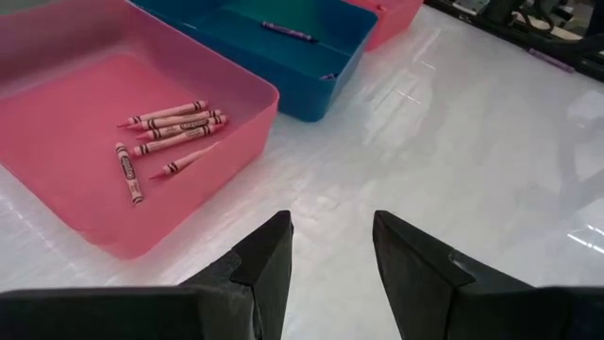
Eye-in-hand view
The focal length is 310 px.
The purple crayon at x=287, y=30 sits 43.4 centimetres from the gripper's fingertips.
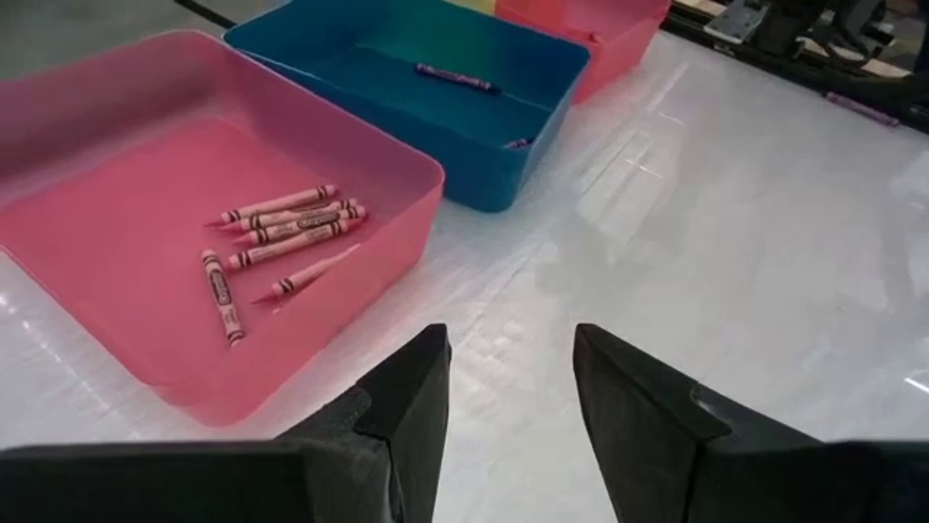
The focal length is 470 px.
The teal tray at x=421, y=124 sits 25.2 centimetres from the gripper's fingertips.
